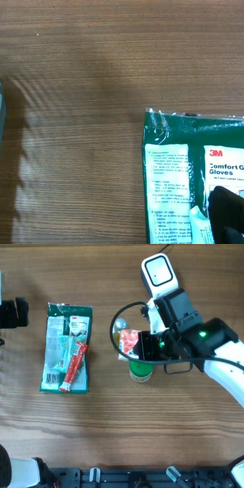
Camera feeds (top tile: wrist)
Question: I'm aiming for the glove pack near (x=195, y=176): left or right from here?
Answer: right

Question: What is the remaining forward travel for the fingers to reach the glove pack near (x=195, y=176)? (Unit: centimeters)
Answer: 13.4 cm

